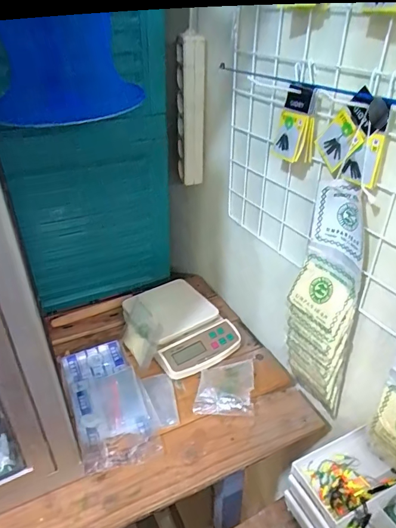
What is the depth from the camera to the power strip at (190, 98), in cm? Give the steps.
Opposite edges: (191, 30), (190, 186)
Physical size across the line of sight ≈ 26.9 cm
Size in pixels = √((191 - 190)² + (186 - 30)²) = 156 px
Focal length ≈ 400 px
Depth = focal length × physical size / size in pixels = 400 × 26.9 / 156 = 69.0 cm
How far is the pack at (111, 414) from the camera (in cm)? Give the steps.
Opposite edges: (98, 344), (127, 463)
Physical size across the line of sight ≈ 19.8 cm
Size in pixels = √((127 - 98)² + (463 - 344)²) = 122 px
Depth = focal length × physical size / size in pixels = 400 × 19.8 / 122 = 64.9 cm
